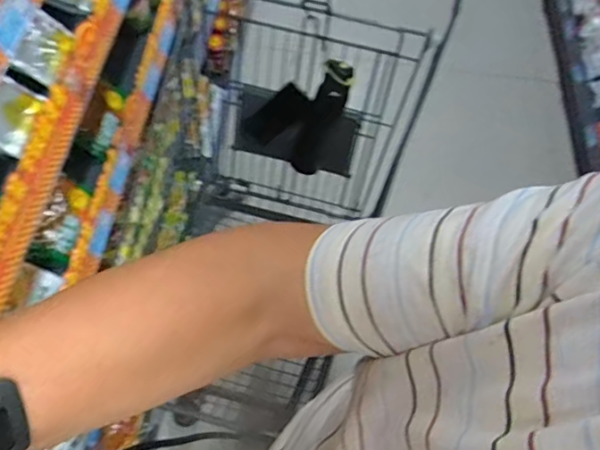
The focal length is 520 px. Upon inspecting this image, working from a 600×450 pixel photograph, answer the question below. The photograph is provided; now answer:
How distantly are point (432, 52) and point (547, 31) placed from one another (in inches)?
40.26

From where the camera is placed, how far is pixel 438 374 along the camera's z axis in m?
0.244

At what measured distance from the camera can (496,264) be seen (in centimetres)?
22.8

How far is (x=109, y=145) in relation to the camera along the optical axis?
3.027 ft

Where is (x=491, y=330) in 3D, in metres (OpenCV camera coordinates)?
(0.082, 0.046, 0.223)

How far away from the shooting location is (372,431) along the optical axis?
0.895 ft

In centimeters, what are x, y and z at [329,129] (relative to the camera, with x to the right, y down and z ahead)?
(6.2, -20.5, 110.9)

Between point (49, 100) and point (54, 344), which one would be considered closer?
point (54, 344)

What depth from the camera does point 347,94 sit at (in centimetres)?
100.9

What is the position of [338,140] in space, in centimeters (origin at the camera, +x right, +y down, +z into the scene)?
(8.4, -18.3, 112.4)

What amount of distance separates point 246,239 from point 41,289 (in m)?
0.594

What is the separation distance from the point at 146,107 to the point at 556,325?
97.7cm

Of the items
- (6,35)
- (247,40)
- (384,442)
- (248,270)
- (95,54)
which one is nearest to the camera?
(384,442)

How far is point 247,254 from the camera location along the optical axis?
0.980 ft

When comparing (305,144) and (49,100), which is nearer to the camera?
(49,100)

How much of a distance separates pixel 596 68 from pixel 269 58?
115.1 centimetres

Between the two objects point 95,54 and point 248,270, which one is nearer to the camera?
point 248,270

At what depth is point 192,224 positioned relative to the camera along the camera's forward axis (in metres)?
1.275

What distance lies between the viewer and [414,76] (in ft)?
3.316

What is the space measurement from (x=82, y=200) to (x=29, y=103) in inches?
8.58

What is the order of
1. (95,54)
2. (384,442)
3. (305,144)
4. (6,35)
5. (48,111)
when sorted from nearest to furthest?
(384,442), (6,35), (48,111), (95,54), (305,144)

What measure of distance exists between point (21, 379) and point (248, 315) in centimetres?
11.7

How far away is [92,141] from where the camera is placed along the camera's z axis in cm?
90.4
